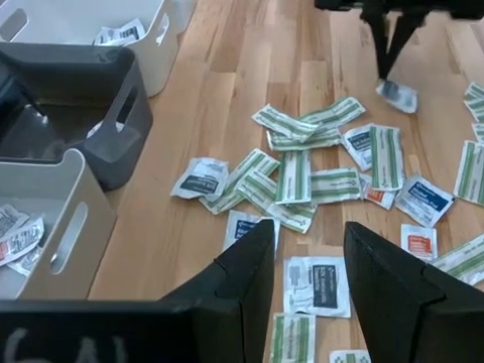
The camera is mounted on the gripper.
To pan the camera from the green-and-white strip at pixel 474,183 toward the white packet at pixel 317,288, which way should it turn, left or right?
Left.
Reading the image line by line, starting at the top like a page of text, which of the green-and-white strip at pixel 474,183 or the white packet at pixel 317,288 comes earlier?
The green-and-white strip.
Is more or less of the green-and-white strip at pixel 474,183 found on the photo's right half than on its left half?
More.
